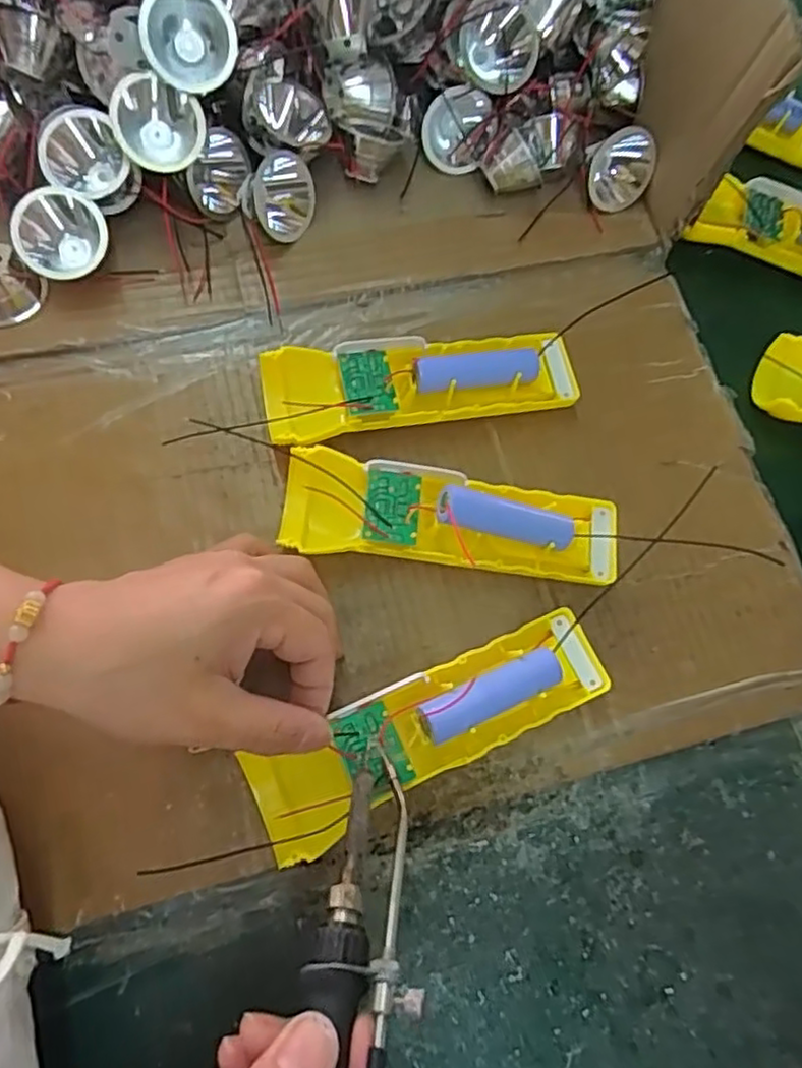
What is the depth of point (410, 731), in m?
0.28
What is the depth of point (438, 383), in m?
0.33
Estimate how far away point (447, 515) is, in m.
0.30
